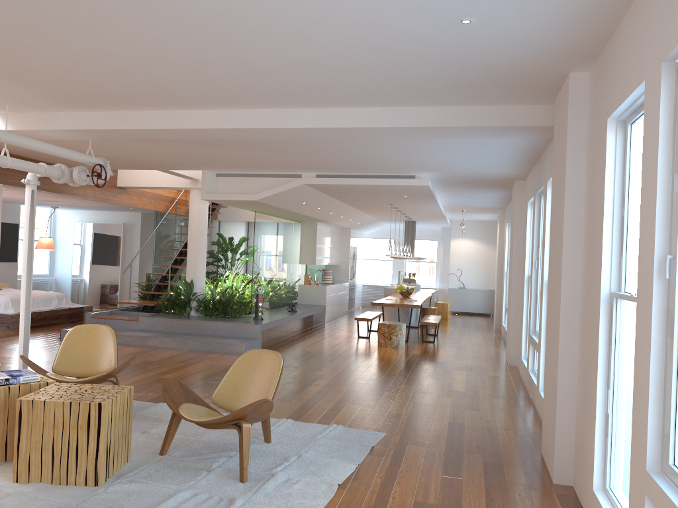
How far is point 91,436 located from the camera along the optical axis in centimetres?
360

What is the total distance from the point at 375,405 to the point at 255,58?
357 centimetres

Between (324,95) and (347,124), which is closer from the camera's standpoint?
(324,95)

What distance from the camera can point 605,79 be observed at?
3.46 meters

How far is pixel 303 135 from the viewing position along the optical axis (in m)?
5.63

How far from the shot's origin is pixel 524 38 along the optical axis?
343 cm

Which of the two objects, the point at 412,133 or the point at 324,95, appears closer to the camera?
the point at 324,95

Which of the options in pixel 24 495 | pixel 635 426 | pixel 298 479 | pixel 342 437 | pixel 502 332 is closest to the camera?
pixel 635 426

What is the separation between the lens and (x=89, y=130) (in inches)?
229

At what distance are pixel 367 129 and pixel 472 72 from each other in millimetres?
1341

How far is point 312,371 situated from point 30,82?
455 centimetres

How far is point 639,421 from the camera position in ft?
8.26

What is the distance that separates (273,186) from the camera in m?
8.77

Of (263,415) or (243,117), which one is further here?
(243,117)

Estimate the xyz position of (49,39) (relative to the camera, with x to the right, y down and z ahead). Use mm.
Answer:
(-1857, -1381, 3773)

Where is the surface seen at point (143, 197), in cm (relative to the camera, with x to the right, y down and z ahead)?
(-376, -109, 1129)

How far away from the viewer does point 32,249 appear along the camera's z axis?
627 cm

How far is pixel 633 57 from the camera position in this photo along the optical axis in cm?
285

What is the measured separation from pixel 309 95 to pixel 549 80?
6.12 feet

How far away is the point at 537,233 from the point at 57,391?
17.7ft

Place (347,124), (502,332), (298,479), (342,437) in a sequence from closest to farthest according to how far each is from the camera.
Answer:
(298,479), (342,437), (347,124), (502,332)

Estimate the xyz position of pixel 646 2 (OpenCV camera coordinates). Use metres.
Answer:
(1.40, -1.14, 2.67)

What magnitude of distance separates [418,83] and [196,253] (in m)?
6.63
